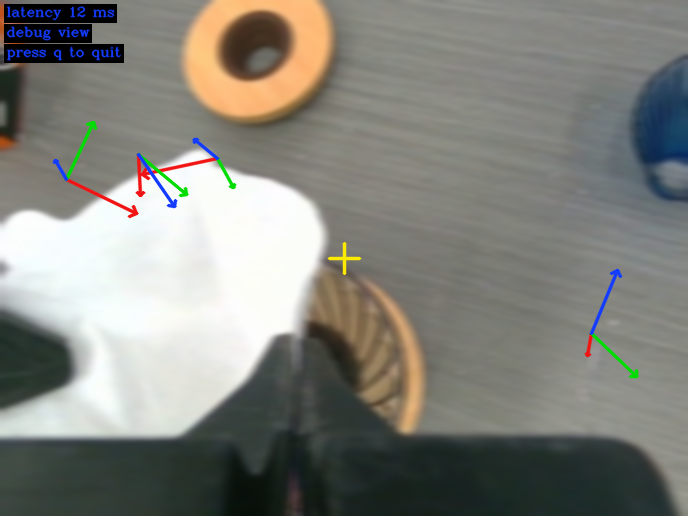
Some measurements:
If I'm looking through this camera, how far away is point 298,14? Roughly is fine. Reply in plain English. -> The z-distance from the camera to point 298,14 is 0.43 m.
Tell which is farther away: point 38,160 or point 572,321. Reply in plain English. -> Looking at point 38,160 and point 572,321, the one further back is point 38,160.
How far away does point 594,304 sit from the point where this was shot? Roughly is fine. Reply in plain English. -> The range from the camera to point 594,304 is 0.37 m.
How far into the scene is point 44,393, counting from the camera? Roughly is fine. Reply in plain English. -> Looking through the camera, point 44,393 is about 0.15 m away.
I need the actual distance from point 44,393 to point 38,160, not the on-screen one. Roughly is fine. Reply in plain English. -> A straight line from point 44,393 to point 38,160 would be 0.40 m long.
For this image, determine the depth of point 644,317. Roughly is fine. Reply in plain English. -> The distance from the camera to point 644,317 comes out to 0.36 m.
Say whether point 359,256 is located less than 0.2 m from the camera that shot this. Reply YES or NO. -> NO
